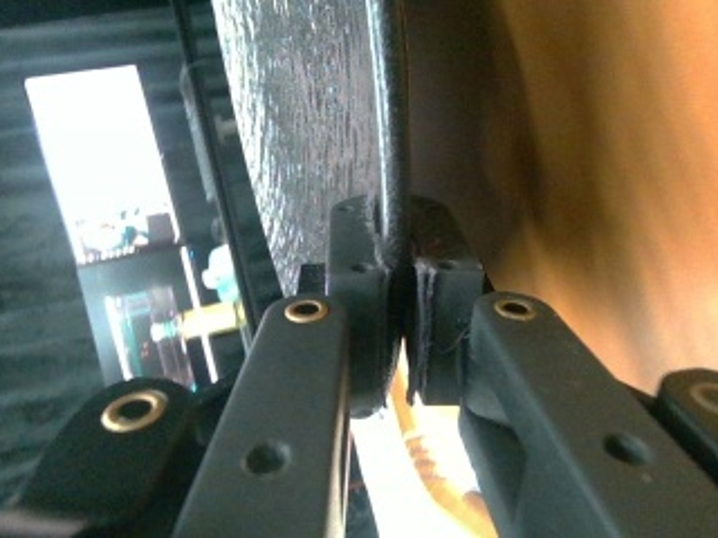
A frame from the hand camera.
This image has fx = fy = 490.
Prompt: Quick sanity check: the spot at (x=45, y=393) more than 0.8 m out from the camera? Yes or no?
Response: yes

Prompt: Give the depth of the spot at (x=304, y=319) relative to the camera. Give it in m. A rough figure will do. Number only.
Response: 0.08

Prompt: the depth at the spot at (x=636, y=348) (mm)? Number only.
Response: 94

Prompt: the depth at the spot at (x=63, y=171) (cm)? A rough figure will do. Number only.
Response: 164

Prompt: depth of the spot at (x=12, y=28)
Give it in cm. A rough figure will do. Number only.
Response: 188

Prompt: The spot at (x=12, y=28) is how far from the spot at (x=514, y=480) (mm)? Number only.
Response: 2468

